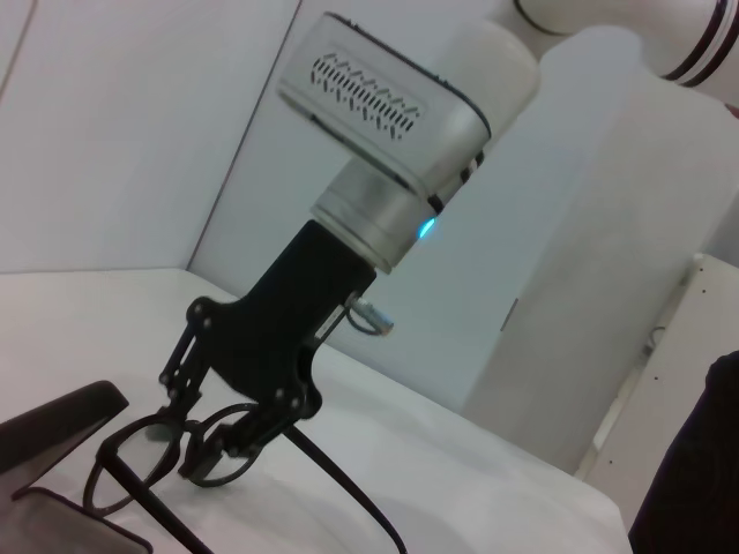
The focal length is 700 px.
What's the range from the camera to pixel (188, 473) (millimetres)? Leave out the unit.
407
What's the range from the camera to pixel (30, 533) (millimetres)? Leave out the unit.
313
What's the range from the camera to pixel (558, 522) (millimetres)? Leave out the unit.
644
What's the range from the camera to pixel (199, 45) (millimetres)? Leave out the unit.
720
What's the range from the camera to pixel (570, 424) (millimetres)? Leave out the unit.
1942
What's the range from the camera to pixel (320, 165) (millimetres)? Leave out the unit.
879
